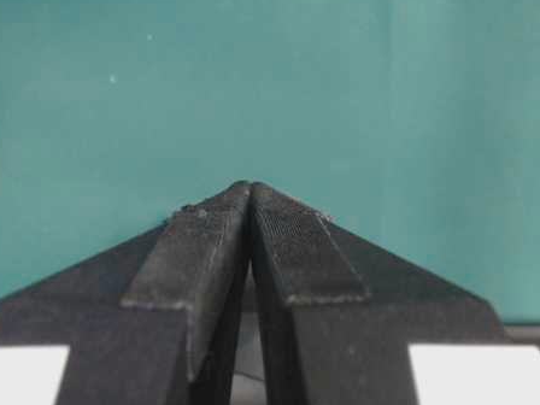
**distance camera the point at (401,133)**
~0.45 metres.

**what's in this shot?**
Dark gripper fingers meet at their tips in front of a mostly plain teal surface, with white patches in the bottom corners.

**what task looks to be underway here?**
No clear task is visible; the gripper is just in front of a plain teal surface.

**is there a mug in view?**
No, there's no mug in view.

